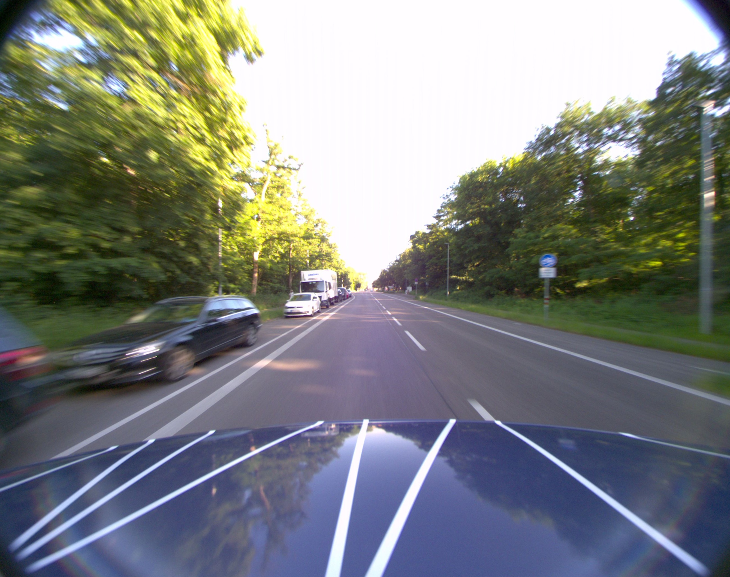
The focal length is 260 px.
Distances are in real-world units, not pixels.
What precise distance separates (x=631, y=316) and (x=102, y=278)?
22895mm

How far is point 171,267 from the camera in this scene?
38.2 feet

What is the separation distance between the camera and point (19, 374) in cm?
241

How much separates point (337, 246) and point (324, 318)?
5448cm

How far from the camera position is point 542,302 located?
1980 centimetres

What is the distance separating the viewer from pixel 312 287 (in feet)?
74.2

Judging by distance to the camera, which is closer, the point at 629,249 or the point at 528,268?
the point at 629,249

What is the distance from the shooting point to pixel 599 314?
547 inches

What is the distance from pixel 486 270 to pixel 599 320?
1657 cm

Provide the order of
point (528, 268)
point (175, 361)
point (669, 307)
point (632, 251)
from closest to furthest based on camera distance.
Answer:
1. point (175, 361)
2. point (669, 307)
3. point (632, 251)
4. point (528, 268)

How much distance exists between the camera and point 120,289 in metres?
10.0

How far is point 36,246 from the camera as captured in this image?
8.85 m

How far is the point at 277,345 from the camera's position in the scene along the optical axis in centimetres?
796

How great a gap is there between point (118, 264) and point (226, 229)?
14.3ft

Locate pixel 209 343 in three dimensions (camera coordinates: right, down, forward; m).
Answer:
(-3.25, 1.08, 5.30)

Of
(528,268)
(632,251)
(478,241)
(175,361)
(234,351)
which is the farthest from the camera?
(478,241)

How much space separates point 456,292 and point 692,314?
24790mm

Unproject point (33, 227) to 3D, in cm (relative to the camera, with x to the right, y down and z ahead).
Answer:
(-1098, -210, 844)

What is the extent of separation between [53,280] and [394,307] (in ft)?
61.0

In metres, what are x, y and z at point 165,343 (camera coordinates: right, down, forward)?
(-3.52, 0.91, 4.50)

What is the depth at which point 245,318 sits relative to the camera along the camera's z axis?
7142 mm

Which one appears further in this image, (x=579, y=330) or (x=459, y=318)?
(x=459, y=318)

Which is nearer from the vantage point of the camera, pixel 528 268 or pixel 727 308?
pixel 727 308
